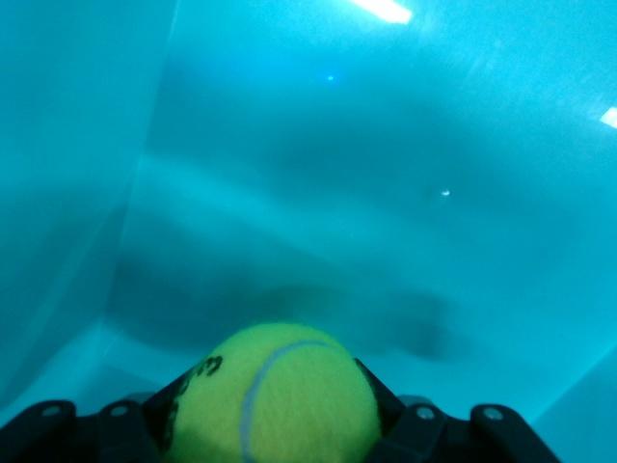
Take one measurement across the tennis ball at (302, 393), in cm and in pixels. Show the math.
Actual span ~ 5.5 cm
Edges: (178, 393), (372, 393)
Apparent span = 372 - 178 = 194 px
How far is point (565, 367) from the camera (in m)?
0.174
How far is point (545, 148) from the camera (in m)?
0.132
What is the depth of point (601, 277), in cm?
15.3
